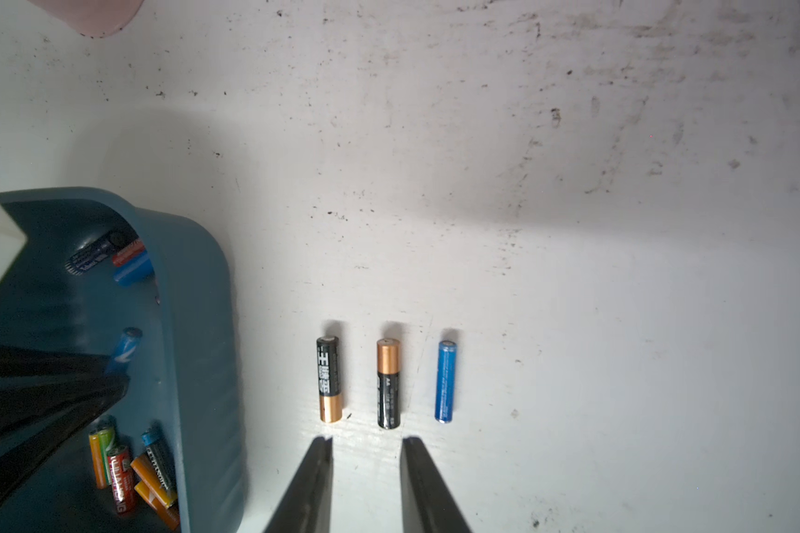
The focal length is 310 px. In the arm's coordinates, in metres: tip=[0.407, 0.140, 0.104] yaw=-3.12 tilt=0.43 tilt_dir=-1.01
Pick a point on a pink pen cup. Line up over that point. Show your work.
Pink pen cup: pixel (106, 17)
Spot straight below the gripper: (394, 357)
Error right in the image ≈ -0.190 m
Error up in the image ≈ 0.195 m
Image right, in the arm's axes = (cos(yaw), sin(yaw)) = (cos(-3.12), sin(-3.12)) = (-1.000, -0.022)
Image up, in the arm's axes = (-sin(yaw), cos(yaw)) = (0.022, -1.000)
Move = error right × image right + error up × image up = -0.190 × (-1.000, -0.022) + 0.195 × (0.022, -1.000) = (0.194, -0.191) m
Target = tip + move = (0.407, 0.140) + (0.194, -0.191) = (0.601, -0.051) m
Length of the move = √(0.194² + (-0.191)²) = 0.272 m
Lined up before moving (within 0.02 m)? 0.272 ≥ 0.02, so no
